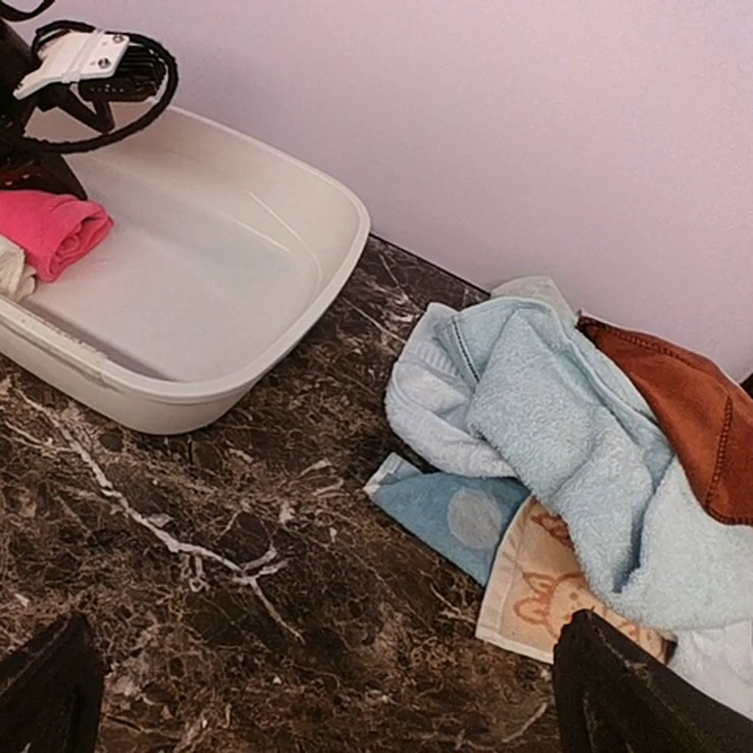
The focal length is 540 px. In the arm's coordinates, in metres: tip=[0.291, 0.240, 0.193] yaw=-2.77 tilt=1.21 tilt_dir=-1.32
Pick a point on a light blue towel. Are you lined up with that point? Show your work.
Light blue towel: at (460, 516)
Spot straight below the gripper: (213, 724)
Offset right in the picture ≈ 0.143 m
Offset up in the picture ≈ 0.132 m
Picture right, in the arm's axes = (cos(yaw), sin(yaw)) = (cos(-2.77), sin(-2.77)) = (-0.932, -0.363)
Picture up, in the arm's axes = (-sin(yaw), cos(yaw)) = (0.363, -0.932)
Move = offset right × picture right + offset up × picture up = 0.143 × (-0.932, -0.363) + 0.132 × (0.363, -0.932) = (-0.085, -0.175) m
New position = tip + move = (0.291, 0.240) + (-0.085, -0.175) = (0.206, 0.065) m
Length of the move = √((-0.085)² + (-0.175)²) = 0.195 m
Lined up (within 0.02 m)? 0.195 ≥ 0.02, so no
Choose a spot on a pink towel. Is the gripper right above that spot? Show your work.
Pink towel: at (55, 228)
Spot straight below the gripper: (213, 724)
Offset right in the picture ≈ -0.159 m
Offset up in the picture ≈ 0.278 m
Picture right, in the arm's axes = (cos(yaw), sin(yaw)) = (cos(-2.77), sin(-2.77)) = (-0.932, -0.363)
Picture up, in the arm's axes = (-sin(yaw), cos(yaw)) = (0.363, -0.932)
Move = offset right × picture right + offset up × picture up = -0.159 × (-0.932, -0.363) + 0.278 × (0.363, -0.932) = (0.249, -0.201) m
New position = tip + move = (0.291, 0.240) + (0.249, -0.201) = (0.540, 0.039) m
Length of the move = √(0.249² + (-0.201)²) = 0.320 m
Lined up (within 0.02 m)? 0.320 ≥ 0.02, so no
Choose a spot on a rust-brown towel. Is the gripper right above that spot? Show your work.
Rust-brown towel: at (736, 458)
Spot straight below the gripper: (213, 724)
Offset right in the picture ≈ 0.297 m
Offset up in the picture ≈ 0.124 m
Picture right, in the arm's axes = (cos(yaw), sin(yaw)) = (cos(-2.77), sin(-2.77)) = (-0.932, -0.363)
Picture up, in the arm's axes = (-sin(yaw), cos(yaw)) = (0.363, -0.932)
Move = offset right × picture right + offset up × picture up = 0.297 × (-0.932, -0.363) + 0.124 × (0.363, -0.932) = (-0.232, -0.223) m
New position = tip + move = (0.291, 0.240) + (-0.232, -0.223) = (0.059, 0.017) m
Length of the move = √((-0.232)² + (-0.223)²) = 0.322 m
Lined up (within 0.02 m)? 0.322 ≥ 0.02, so no
